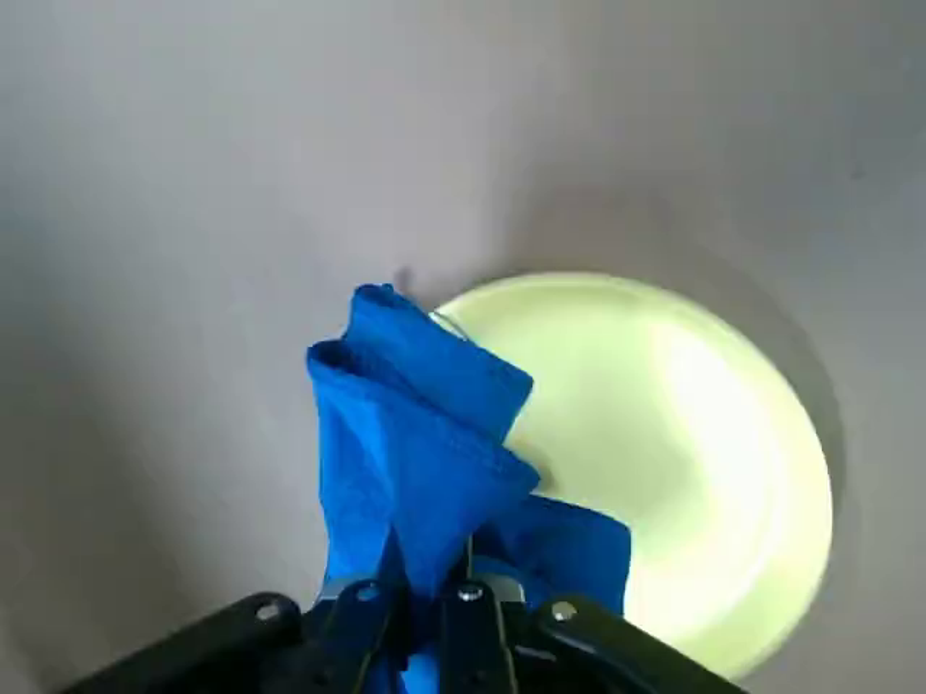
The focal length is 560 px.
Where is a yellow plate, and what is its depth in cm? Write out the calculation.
Location: (657, 422)
Opposite edges: (550, 273), (794, 625)
Span in pixels = √((794 - 550)² + (625 - 273)²) = 428 px
True span ≈ 15.9 cm
Depth = focal length · true span / span in pixels = 560 · 15.9 / 428 = 20.8 cm
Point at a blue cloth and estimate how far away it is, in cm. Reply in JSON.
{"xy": [420, 405], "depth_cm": 13.7}
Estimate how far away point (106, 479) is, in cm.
29.8
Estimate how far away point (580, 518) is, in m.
0.171
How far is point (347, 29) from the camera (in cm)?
20.6
